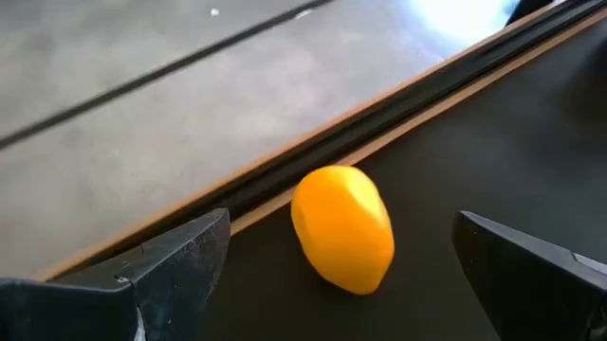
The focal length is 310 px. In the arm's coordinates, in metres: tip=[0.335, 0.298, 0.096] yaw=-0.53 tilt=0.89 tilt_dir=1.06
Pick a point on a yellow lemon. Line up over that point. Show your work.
Yellow lemon: pixel (340, 218)
Where the gripper would land: (328, 271)
Offset right in the picture ≈ 0.006 m
Offset up in the picture ≈ 0.025 m
Picture right, in the arm's axes = (cos(yaw), sin(yaw)) = (cos(-0.53), sin(-0.53)) = (0.863, -0.506)
Picture up, in the arm's axes = (-sin(yaw), cos(yaw)) = (0.506, 0.863)
Move = offset right · picture right + offset up · picture up = 0.006 · (0.863, -0.506) + 0.025 · (0.506, 0.863) = (0.018, 0.019) m
New position = tip + move = (0.335, 0.298) + (0.018, 0.019) = (0.353, 0.317) m
Distance to move = √(0.018² + 0.019²) = 0.026 m
Lined up already (within 0.02 m)? 0.026 ≥ 0.02, so no
